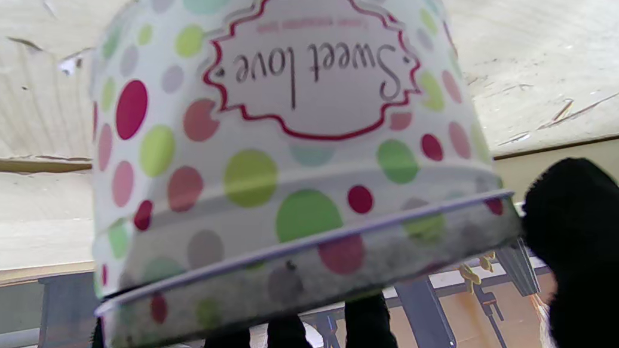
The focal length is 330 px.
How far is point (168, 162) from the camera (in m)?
0.066
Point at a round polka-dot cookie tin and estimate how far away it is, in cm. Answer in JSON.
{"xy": [299, 185], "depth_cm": 5.9}
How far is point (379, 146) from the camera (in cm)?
6.3
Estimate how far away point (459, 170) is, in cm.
6.9
